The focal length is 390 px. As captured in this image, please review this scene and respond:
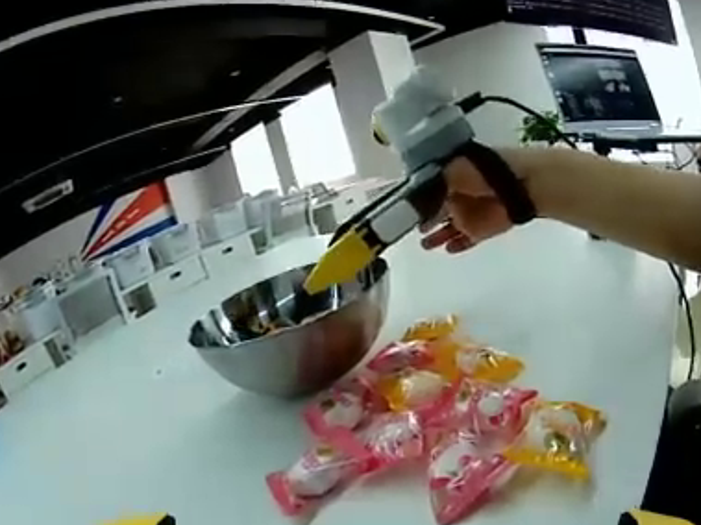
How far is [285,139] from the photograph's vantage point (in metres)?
6.041

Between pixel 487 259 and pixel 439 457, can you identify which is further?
pixel 487 259

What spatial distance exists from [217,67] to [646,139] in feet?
14.837

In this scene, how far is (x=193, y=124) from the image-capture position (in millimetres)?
5752

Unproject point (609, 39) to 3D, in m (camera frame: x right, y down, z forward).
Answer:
(2.564, -2.560, 2.973)

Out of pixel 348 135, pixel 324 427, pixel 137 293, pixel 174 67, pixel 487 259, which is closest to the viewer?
pixel 324 427

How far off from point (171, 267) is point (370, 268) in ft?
7.356

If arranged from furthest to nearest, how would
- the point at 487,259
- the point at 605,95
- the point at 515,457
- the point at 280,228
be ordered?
the point at 280,228
the point at 605,95
the point at 487,259
the point at 515,457

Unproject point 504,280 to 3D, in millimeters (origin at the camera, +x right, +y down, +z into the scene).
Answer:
(197, 19, 476)

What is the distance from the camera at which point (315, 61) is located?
190.98 inches

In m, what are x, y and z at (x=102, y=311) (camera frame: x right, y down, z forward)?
(-1.504, 0.217, 1.997)

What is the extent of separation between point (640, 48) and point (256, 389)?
457.7 cm

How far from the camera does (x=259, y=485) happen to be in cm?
24.0

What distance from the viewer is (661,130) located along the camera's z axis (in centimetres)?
63.2

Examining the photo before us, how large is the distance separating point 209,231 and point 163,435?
7.917ft

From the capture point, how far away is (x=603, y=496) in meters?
0.144

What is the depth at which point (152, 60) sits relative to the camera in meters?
3.098

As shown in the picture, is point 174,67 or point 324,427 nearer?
point 324,427

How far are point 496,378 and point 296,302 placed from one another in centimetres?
22.8

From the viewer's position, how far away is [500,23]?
12.771ft

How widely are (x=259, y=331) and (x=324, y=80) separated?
5.736 metres

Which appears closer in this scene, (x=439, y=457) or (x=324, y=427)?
(x=439, y=457)

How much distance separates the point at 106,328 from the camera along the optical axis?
6.582 feet
